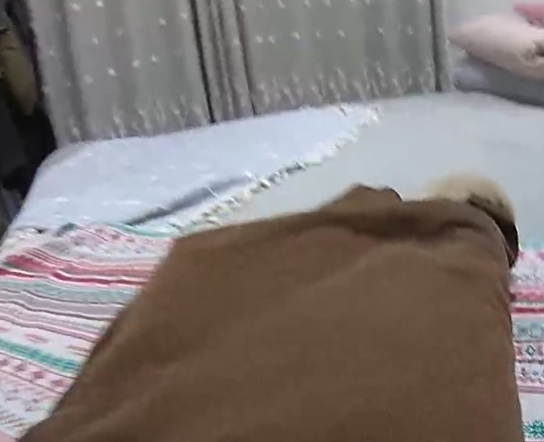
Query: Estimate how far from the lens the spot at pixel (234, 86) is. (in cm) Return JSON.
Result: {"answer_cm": 232.9}
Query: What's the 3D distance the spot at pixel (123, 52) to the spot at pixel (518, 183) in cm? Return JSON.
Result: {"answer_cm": 186.1}
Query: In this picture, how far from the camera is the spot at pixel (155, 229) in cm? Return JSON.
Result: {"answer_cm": 75.5}
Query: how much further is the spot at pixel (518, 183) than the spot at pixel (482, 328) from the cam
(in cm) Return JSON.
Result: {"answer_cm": 54.5}
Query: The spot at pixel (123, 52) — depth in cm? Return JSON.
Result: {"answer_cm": 213.0}
